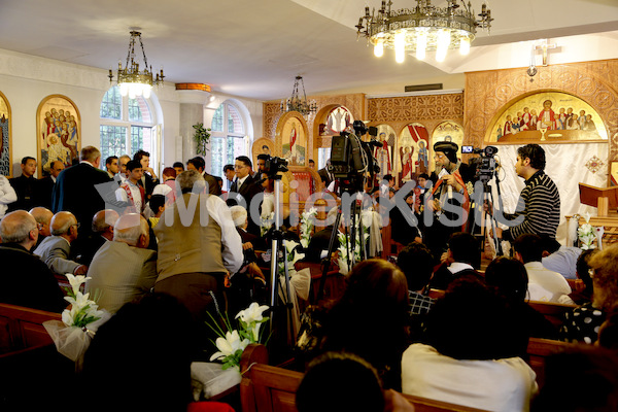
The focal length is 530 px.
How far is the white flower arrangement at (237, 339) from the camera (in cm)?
225.0
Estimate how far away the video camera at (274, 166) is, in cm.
375.6
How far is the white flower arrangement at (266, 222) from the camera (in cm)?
643.0
